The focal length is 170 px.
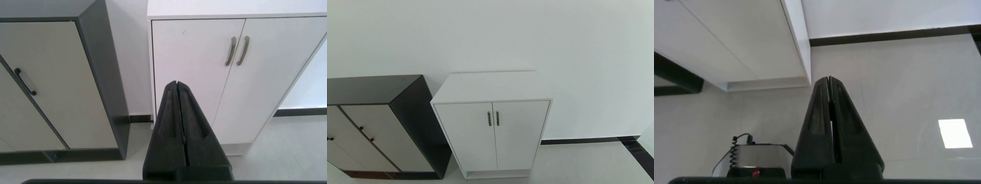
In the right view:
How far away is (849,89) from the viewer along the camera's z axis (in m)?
0.891

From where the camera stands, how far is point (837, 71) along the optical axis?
0.935 m

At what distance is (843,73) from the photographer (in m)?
0.927
